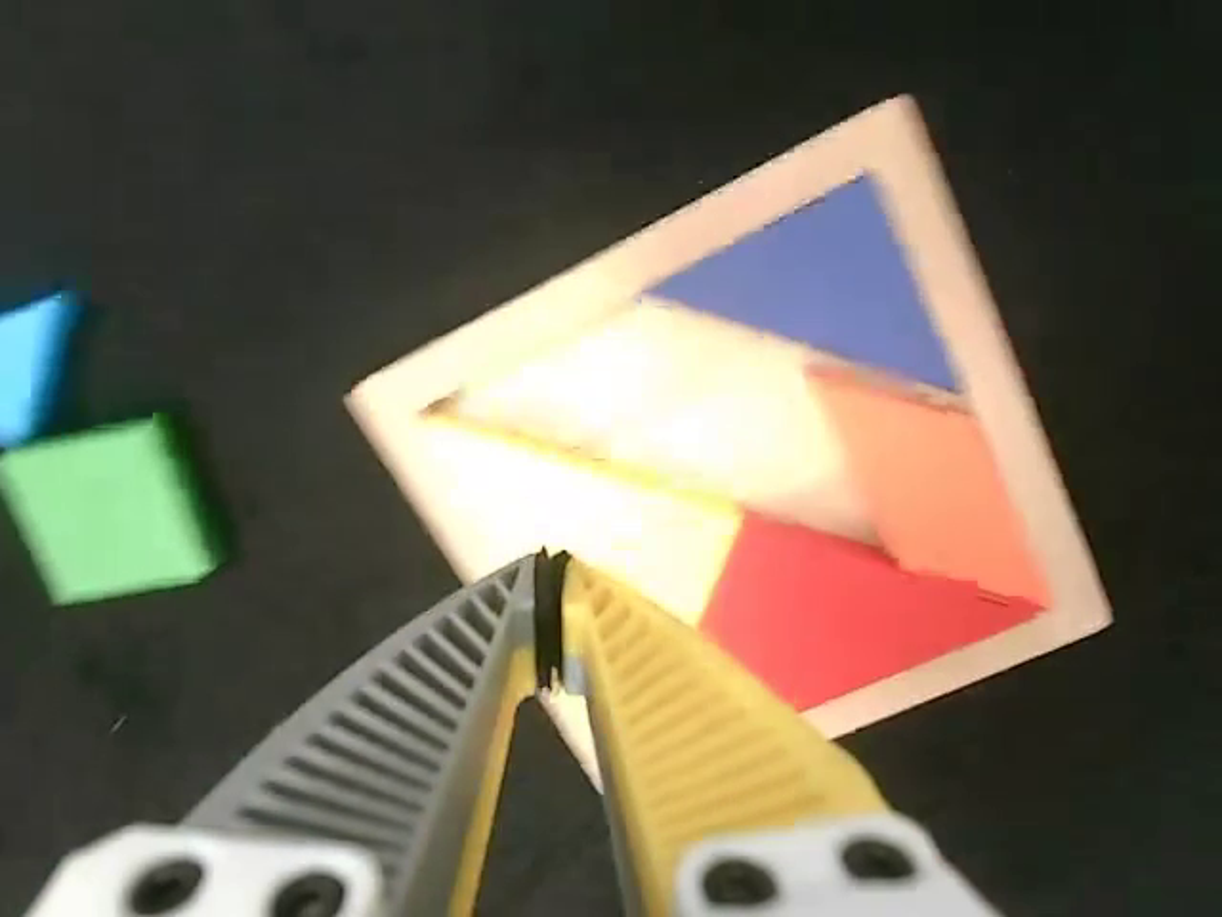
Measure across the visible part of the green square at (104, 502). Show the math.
Actual span ≈ 3.5 cm
Edge pixels: (88, 432), (125, 592)
Apparent span = sqrt((125 - 88)^2 + (592 - 432)^2) = 164 px
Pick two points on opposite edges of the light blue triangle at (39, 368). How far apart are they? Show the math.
Actual span ≈ 2.7 cm
Edge pixels: (39, 300), (39, 432)
Apparent span = 432 - 300 = 132 px
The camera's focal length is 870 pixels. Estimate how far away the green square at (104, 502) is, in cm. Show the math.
Depth = focal length * actual span / apparent span = 870 * 3.5 / 164 = 18.6 cm
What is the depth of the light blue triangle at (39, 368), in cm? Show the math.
Depth = focal length * actual span / apparent span = 870 * 2.7 / 132 = 17.8 cm
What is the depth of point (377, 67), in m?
0.158
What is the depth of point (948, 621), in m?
0.188
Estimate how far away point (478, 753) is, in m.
0.097
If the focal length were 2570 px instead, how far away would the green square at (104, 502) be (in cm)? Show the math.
Depth = focal length * actual span / apparent span = 2570 * 3.5 / 164 = 54.8 cm
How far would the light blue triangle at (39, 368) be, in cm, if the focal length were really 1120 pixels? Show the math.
Depth = focal length * actual span / apparent span = 1120 * 2.7 / 132 = 22.9 cm
